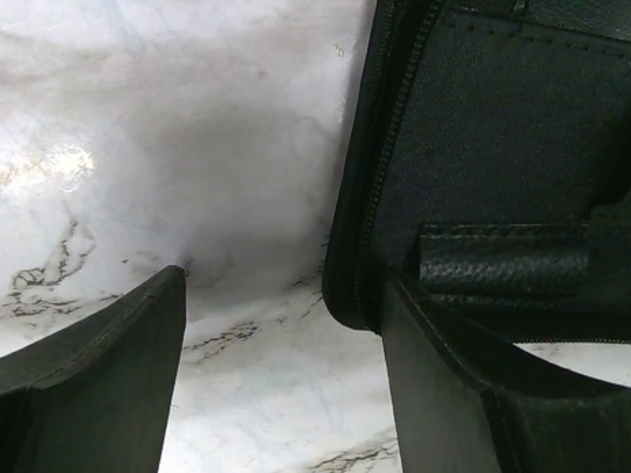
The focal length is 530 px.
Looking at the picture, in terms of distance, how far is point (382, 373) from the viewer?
186 millimetres

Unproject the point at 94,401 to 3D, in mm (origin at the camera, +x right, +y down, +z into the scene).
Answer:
(-35, 26, 85)

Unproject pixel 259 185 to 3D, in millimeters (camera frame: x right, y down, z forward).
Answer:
(-15, -14, 143)

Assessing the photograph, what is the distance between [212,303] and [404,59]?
0.088m

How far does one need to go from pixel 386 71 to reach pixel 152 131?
0.059 meters

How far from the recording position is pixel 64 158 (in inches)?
5.09

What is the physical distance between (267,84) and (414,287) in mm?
60

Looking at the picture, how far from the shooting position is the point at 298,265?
0.517 feet

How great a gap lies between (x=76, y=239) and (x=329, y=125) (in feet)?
0.242

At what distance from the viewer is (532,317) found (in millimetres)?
167

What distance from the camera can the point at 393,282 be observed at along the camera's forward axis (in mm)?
130

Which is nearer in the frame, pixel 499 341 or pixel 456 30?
pixel 499 341

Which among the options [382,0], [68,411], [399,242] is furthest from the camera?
[399,242]

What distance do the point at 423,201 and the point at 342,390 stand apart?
77 mm

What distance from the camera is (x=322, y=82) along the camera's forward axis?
0.433 feet

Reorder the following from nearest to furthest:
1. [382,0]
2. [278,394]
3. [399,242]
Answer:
[382,0], [399,242], [278,394]

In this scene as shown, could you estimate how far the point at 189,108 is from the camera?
0.129 meters

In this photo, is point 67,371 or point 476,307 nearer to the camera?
point 67,371

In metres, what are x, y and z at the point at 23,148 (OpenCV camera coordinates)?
(-0.071, -0.021, 0.126)

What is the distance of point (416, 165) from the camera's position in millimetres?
141

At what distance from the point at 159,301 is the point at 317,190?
0.052m

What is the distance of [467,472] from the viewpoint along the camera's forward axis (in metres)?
0.072
